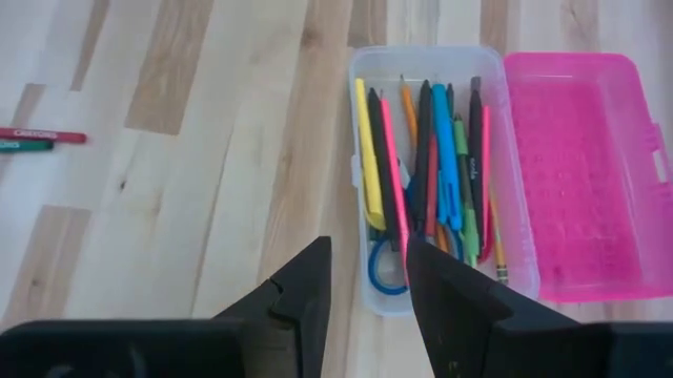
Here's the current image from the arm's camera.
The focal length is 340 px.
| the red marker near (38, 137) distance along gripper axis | 17.9 cm |
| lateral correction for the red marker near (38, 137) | Left |
